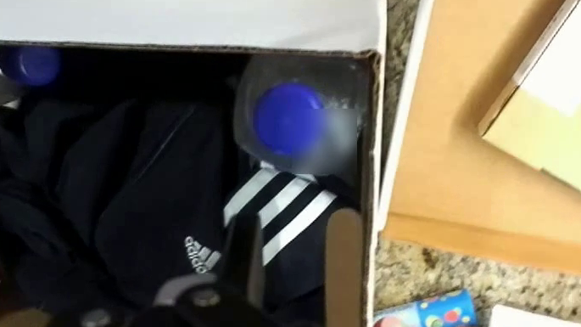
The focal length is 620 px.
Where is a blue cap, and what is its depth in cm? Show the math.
Pixel: (290, 120)
Edges: (286, 155), (291, 83)
Apparent size = sqrt((291 - 286)^2 + (155 - 83)^2) = 72 px
True size ≈ 3.0 cm
Depth = focal length * true size / apparent size = 620 * 3.0 / 72 = 25.8 cm
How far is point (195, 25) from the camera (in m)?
0.321
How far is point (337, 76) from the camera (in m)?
0.290
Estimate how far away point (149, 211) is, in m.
0.446
